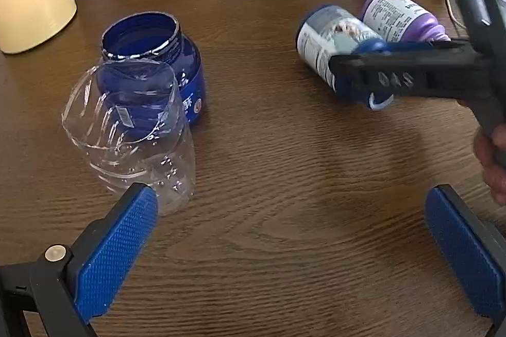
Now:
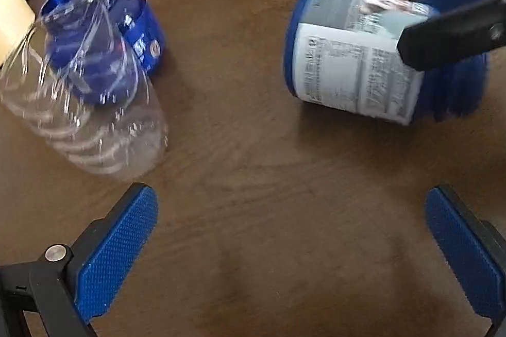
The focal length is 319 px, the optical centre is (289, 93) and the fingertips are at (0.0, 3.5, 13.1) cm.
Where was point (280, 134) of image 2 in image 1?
[289, 214]
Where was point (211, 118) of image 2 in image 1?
[234, 182]
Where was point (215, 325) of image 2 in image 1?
out of view
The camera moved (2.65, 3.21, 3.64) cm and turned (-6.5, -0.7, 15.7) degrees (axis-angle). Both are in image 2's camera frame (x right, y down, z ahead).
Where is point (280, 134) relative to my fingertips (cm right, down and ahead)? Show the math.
Same point in image 1: (289, 214)
Lens distortion: small
With the camera's turn undone = (289, 214) rotated by (6.5, 0.7, -15.7) degrees = (320, 170)
Shift in x = 320 - 280 = 40 px
Pixels from centre = 320 - 289 = 31 px
Depth = (focal length * move right - pixels from centre * move ahead) / shift = (319 * 2.65 - 31 * 3.64) / 40 = (845.35 - 112.84) / 40 = 732.51 / 40 = 18.3 cm
Right of the camera = (x - centre x) * depth / focal length = (280 - 289) * 18.3 / 319 = -0.5 cm
Down from the camera = (y - centre y) * depth / focal length = (134 - 93) * 18.3 / 319 = 2.4 cm
From the fingertips = (right, down, depth) - fingertips = (-0.5, 2.4, 18.3) - (0.0, 3.5, 13.1) = (-0.5, -1.1, 5.2) cm
Would closing now pinch that exact spot? no
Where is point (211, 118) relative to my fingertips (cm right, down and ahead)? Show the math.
Same point in image 1: (234, 182)
Lens distortion: small
With the camera's turn undone = (234, 182) rotated by (6.5, 0.7, -15.7) degrees = (260, 155)
Shift in x = 260 - 211 = 49 px
Pixels from centre = 260 - 289 = -29 px
Depth = (focal length * move right - pixels from centre * move ahead) / shift = (319 * 2.65 - (-29) * 3.64) / 49 = (845.35 - (-105.56)) / 49 = 950.91 / 49 = 19.4 cm
Right of the camera: about -4.9 cm
Down from the camera: about 1.5 cm
From the fingertips = (right, down, depth) - fingertips = (-4.9, 1.5, 19.4) - (0.0, 3.5, 13.1) = (-4.9, -2.0, 6.3) cm
Would closing now pinch that exact spot? no
